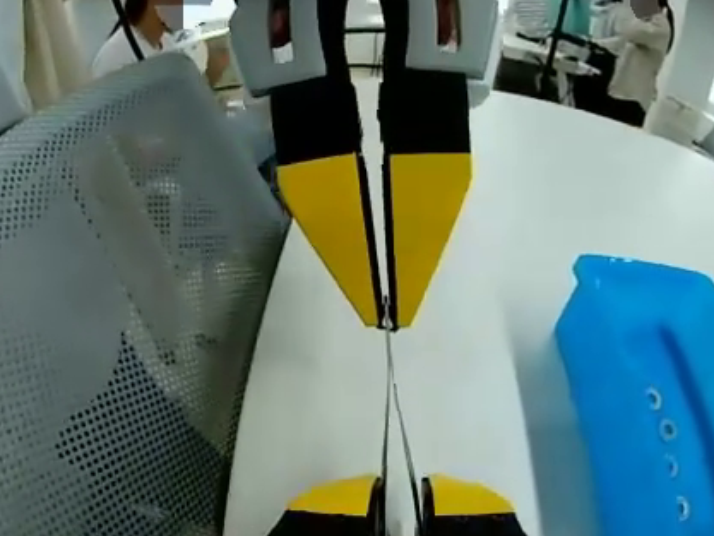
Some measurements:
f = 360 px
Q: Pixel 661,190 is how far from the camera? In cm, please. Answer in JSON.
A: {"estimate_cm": 35.8}
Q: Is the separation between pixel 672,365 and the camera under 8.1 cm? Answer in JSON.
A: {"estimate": false}
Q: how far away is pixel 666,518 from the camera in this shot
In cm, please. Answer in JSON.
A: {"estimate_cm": 6.4}
